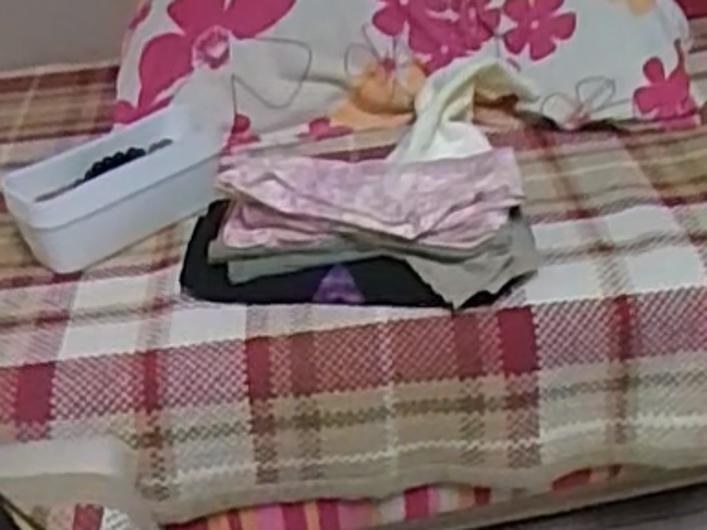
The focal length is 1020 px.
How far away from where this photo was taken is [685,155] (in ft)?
3.449

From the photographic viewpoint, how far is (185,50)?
1178mm

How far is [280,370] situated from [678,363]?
0.334m

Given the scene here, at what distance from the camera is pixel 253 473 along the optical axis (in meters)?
0.857

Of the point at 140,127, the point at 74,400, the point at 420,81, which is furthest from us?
the point at 420,81

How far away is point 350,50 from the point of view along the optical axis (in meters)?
1.138

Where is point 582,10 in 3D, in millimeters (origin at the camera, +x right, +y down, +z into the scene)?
(255, -284, 1122)

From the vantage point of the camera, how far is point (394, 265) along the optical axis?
2.868 ft

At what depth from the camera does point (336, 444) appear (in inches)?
33.74

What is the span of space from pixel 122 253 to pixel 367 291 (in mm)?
263

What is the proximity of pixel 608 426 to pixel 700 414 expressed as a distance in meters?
0.077

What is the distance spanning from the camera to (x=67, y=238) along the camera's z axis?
988mm

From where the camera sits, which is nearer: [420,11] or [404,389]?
[404,389]

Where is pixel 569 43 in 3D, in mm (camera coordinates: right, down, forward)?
(241, -247, 1125)

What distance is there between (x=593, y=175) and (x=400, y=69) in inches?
10.17

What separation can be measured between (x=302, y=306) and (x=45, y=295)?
243 millimetres

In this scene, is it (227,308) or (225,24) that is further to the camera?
(225,24)

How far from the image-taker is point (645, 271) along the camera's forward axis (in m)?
0.880

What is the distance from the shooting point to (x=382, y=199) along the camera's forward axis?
0.896m

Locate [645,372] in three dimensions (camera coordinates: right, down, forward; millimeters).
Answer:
(246, 90, 878)

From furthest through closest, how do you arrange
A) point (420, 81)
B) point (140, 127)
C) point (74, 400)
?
point (420, 81) → point (140, 127) → point (74, 400)

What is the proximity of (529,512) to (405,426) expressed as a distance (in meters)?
0.284

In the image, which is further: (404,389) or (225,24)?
(225,24)
